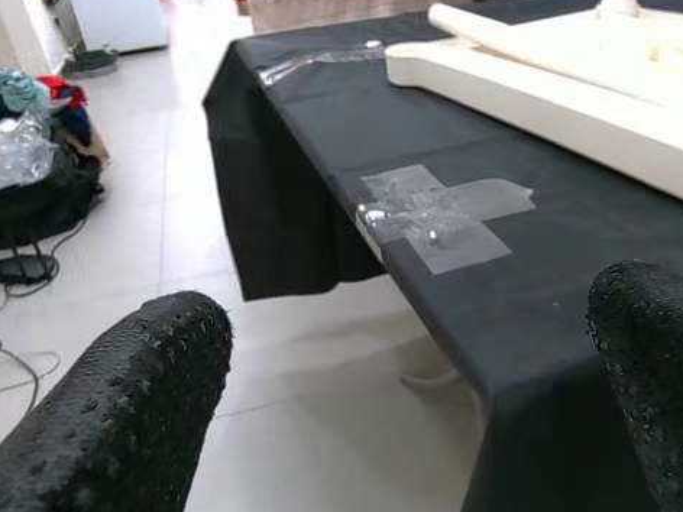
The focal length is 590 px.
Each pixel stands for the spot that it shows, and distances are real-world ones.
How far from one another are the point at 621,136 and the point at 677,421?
39.6cm

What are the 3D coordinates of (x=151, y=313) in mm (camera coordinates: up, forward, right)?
(-8, 87, -28)

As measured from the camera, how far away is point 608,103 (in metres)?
0.461

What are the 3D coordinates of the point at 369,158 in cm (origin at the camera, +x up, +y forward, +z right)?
(8.5, 51.3, 2.5)

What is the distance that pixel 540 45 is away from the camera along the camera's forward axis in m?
0.577

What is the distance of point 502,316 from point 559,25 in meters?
0.555

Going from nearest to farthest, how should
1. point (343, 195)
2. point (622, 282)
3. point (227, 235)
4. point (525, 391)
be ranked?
point (622, 282) → point (525, 391) → point (343, 195) → point (227, 235)

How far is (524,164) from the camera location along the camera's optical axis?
1.573ft

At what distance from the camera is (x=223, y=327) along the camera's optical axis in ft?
0.333

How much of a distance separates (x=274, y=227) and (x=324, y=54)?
33.0 cm

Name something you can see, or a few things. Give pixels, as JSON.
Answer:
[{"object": "crumpled clear plastic bag", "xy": [439, 214]}]

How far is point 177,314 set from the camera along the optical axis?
8.8cm

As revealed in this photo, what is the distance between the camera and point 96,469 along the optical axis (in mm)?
62

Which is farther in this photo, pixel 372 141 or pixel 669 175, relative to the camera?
pixel 372 141

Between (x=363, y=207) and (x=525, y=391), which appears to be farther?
(x=363, y=207)

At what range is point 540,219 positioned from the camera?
401mm

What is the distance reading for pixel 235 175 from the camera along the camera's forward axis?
97.5cm

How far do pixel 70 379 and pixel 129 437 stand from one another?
11 millimetres
